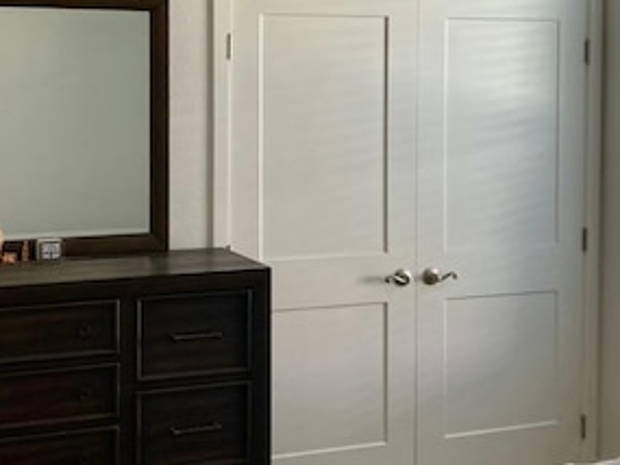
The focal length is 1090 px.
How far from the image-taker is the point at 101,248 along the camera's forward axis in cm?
358

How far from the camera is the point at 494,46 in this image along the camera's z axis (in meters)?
4.16

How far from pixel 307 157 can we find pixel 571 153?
3.71 ft

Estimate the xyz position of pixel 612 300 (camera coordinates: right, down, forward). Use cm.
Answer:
(119, 26, 443)

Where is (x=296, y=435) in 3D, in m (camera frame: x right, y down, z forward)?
(-0.05, 0.72, 3.99)

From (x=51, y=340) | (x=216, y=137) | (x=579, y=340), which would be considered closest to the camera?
(x=51, y=340)

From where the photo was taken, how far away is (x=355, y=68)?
3.94 meters

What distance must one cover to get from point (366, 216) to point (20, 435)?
4.90 ft

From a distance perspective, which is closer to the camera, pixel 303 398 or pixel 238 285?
pixel 238 285

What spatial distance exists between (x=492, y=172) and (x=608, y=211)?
53 centimetres

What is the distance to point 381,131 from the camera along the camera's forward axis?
4012mm

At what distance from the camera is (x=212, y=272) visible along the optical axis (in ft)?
10.9

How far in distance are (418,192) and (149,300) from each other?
1.27 meters

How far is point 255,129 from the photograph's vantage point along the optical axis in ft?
12.5

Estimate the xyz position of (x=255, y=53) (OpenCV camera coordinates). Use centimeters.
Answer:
(-19, -63, 378)

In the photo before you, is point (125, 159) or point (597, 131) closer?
point (125, 159)

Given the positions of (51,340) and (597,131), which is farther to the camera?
(597,131)

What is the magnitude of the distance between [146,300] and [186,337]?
0.56ft

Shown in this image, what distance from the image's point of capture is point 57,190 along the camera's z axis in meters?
3.53

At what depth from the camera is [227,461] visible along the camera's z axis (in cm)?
343

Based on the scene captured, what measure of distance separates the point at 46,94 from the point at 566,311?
7.30ft

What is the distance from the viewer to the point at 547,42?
4.25 meters

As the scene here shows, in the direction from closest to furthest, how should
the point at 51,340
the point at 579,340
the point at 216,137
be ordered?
1. the point at 51,340
2. the point at 216,137
3. the point at 579,340
